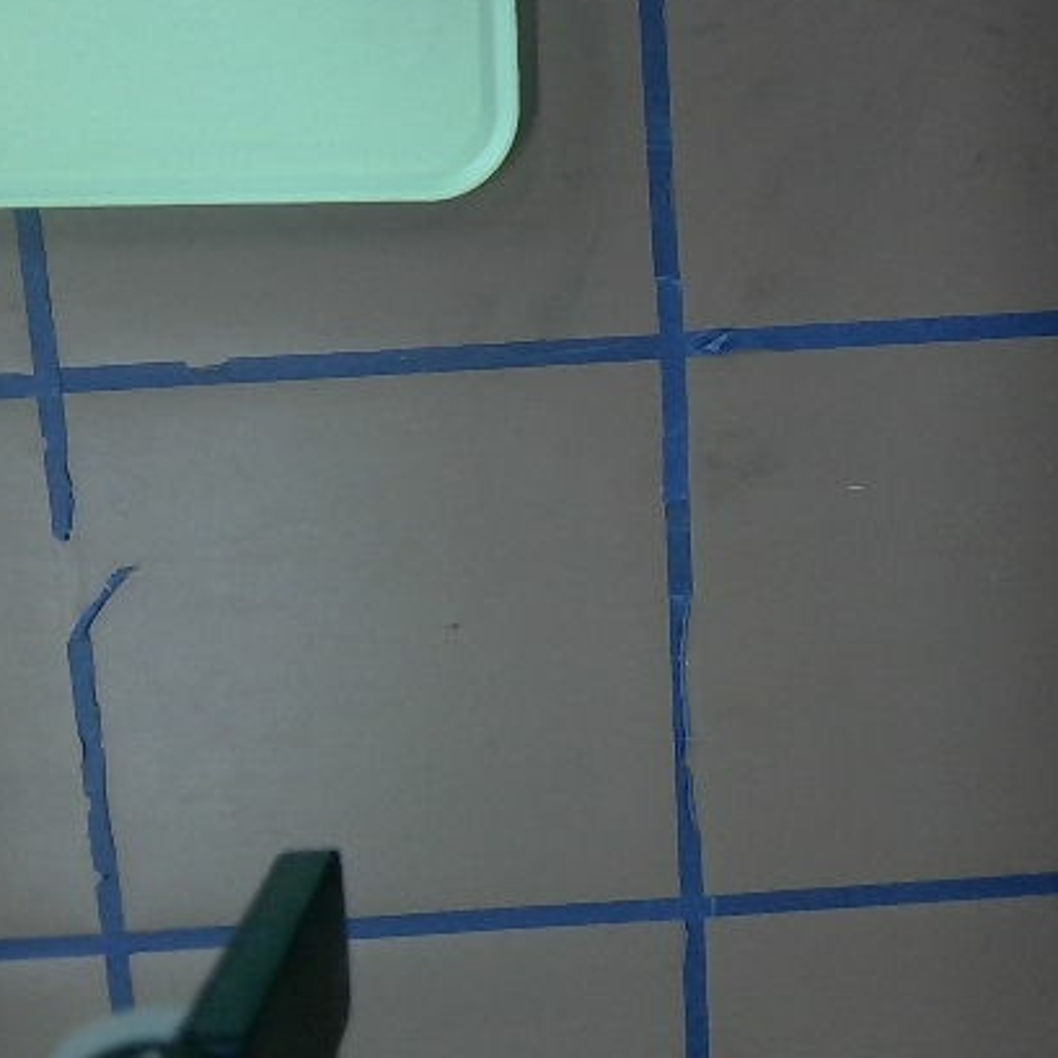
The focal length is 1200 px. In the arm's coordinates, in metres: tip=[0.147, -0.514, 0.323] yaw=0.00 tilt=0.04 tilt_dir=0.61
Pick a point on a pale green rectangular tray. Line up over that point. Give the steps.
Pale green rectangular tray: at (42, 9)
Going straight down, the gripper lands at: (623, 518)
Error right in the image ≈ -0.211 m
Error up in the image ≈ 0.200 m
Image right, in the arm's axes = (cos(yaw), sin(yaw)) = (cos(0.00), sin(0.00)) = (1.000, 0.000)
Image up, in the arm's axes = (-sin(yaw), cos(yaw)) = (0.000, 1.000)
Move = error right * image right + error up * image up = -0.211 * (1.000, 0.000) + 0.200 * (0.000, 1.000) = (-0.211, 0.200) m
New position = tip + move = (0.147, -0.514) + (-0.211, 0.200) = (-0.064, -0.314) m
Length of the move = sqrt((-0.211)^2 + 0.200^2) = 0.291 m
Lined up before moving (within 0.02 m)? 0.291 >= 0.02, so no
